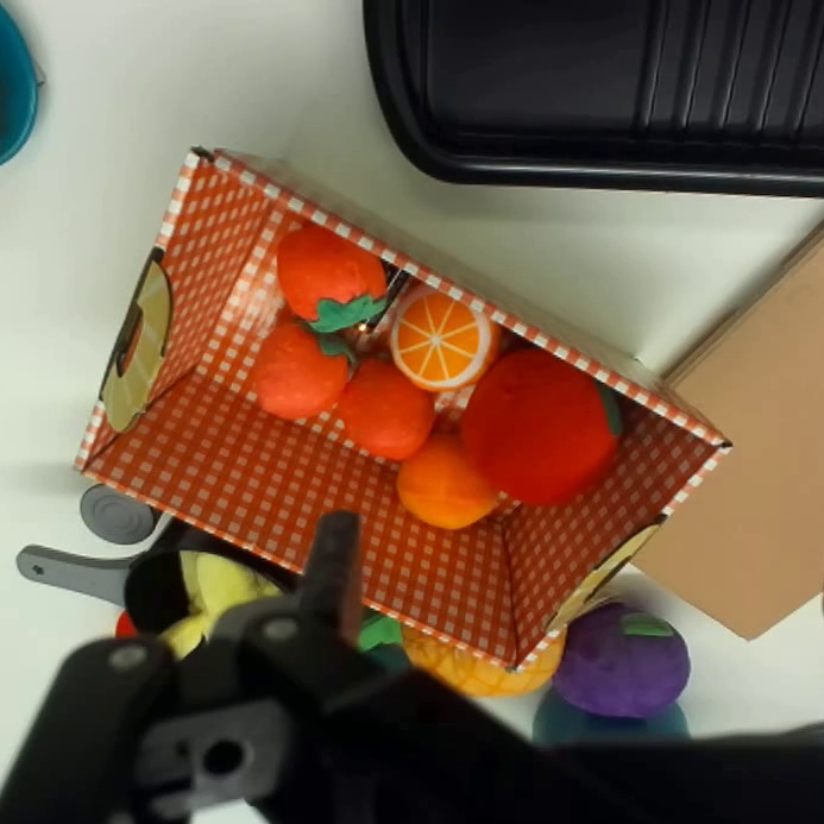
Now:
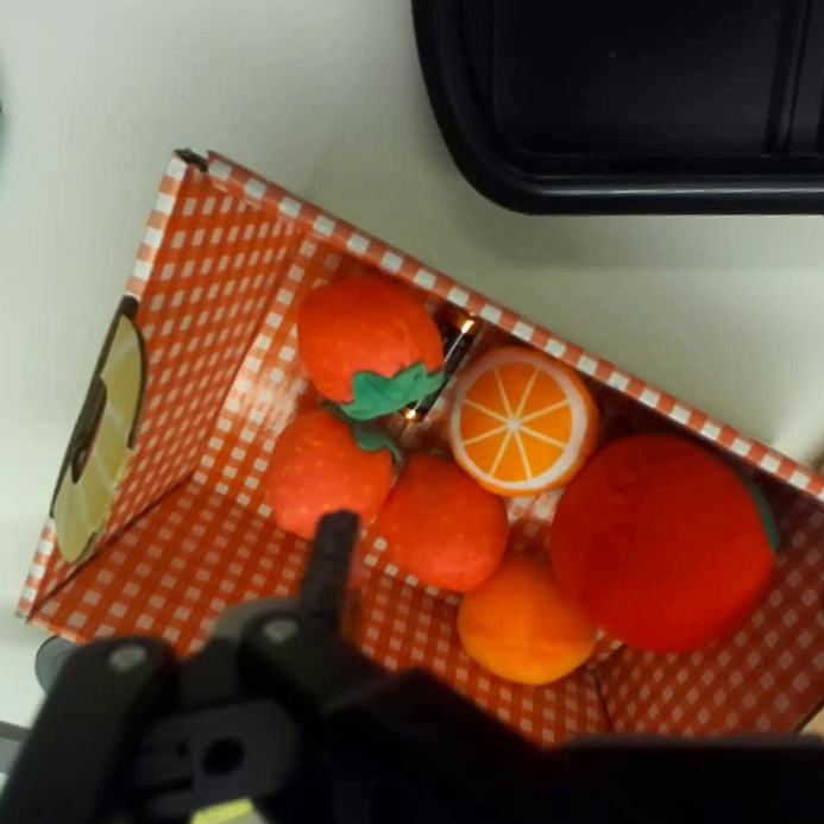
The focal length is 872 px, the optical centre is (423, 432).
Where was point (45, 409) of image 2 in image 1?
[80, 313]
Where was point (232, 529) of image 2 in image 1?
[227, 410]
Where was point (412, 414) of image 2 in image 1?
[363, 327]
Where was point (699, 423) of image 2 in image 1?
[554, 348]
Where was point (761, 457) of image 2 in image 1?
[596, 372]
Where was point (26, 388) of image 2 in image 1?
[65, 296]
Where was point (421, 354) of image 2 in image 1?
[368, 287]
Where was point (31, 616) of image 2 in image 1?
[84, 469]
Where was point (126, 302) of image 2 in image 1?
[155, 251]
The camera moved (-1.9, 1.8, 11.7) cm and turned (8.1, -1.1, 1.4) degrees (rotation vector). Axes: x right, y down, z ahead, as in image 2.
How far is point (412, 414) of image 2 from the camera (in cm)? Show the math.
In image 1: (363, 327)
Lens distortion: small
With the camera's turn undone = (363, 327) rotated by (-8.1, 1.1, -1.4) degrees = (379, 452)
Shift in y = 452 - 414 = 38 px
Pixels from centre = 452 - 432 = 20 px
Depth = (focal length × move down - pixels from centre × move ahead) / shift = (872 × 1.8 - 20 × 11.7) / 38 = (1569.6 - 234) / 38 = 1335.6 / 38 = 35.1 cm
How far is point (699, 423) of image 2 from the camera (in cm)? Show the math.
In image 1: (554, 348)
Lens distortion: small
With the camera's turn undone = (554, 348) rotated by (-8.1, 1.1, -1.4) degrees = (570, 468)
Shift in x = 570 - 699 = -129 px
Pixels from centre = 570 - 423 = 147 px
Depth = (focal length × move right - pixels from centre × move ahead) / shift = (872 × (-1.9) - 147 × 11.7) / (-129) = (-1656.8 - 1719.9) / (-129) = -3376.7 / (-129) = 26.2 cm
